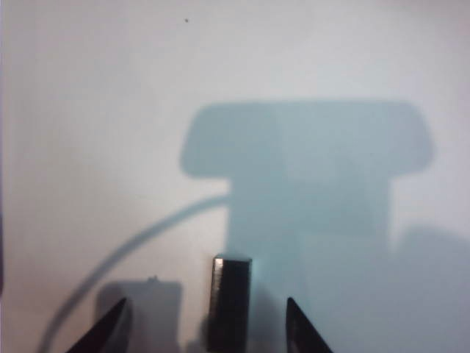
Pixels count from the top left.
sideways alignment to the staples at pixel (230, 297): right by 0.6 cm
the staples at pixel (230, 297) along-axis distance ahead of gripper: 1.0 cm
